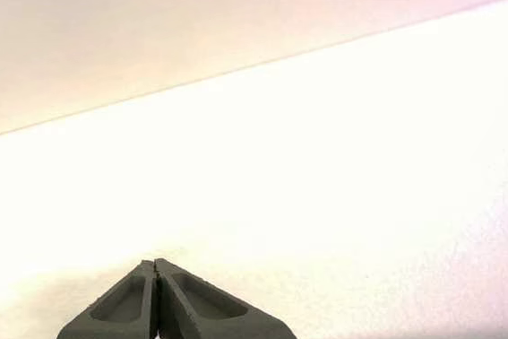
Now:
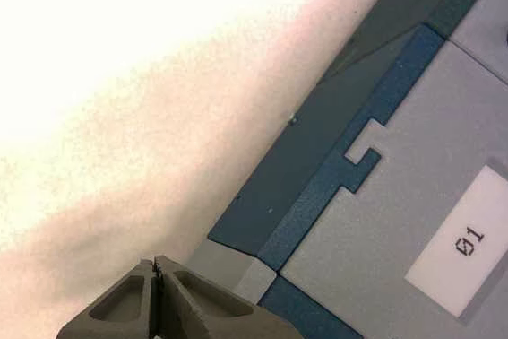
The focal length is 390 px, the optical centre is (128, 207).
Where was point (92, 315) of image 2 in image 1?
on the gripper
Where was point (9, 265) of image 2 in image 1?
out of view
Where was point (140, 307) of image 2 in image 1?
on the gripper
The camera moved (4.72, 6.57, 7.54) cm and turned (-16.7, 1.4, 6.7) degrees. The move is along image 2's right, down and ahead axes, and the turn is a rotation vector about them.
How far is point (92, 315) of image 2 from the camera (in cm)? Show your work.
Match in image 1: it moves with the camera, so can't triangulate
Depth ~ 9.2 cm
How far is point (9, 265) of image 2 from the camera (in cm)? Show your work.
Match in image 1: out of view, so can't triangulate
Depth ~ 21.0 cm
